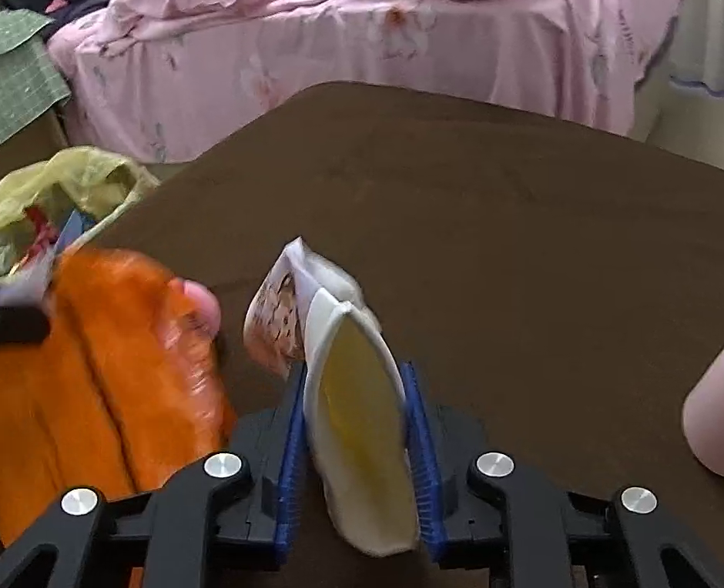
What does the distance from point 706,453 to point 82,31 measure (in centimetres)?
183.0

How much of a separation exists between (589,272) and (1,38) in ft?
6.05

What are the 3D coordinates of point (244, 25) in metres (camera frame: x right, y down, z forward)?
(-0.188, -0.424, 0.656)

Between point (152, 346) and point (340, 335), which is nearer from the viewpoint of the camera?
point (340, 335)

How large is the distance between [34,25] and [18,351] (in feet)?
5.64

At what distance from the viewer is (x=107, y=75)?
1121 millimetres

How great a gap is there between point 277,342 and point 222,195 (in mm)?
208

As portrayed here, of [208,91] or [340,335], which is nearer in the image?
[340,335]

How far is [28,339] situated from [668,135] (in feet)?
5.68

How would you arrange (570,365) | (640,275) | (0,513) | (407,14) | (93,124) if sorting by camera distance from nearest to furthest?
(0,513)
(570,365)
(640,275)
(407,14)
(93,124)

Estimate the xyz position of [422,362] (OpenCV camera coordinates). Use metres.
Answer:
(0.027, 0.031, 0.214)

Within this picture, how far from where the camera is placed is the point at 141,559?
0.221ft

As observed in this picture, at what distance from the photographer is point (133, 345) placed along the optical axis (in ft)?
0.53

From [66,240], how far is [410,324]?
32.2cm

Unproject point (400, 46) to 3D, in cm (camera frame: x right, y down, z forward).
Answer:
(4.7, -29.5, 51.4)

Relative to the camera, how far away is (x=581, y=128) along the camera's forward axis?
14.38 inches

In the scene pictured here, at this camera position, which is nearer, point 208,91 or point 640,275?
point 640,275

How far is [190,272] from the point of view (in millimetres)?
266

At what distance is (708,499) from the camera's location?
14.3cm

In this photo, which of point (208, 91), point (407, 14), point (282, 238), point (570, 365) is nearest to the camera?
point (570, 365)

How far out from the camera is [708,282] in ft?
0.75

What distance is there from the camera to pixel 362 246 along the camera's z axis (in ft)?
0.90

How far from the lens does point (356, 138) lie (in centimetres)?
37.0
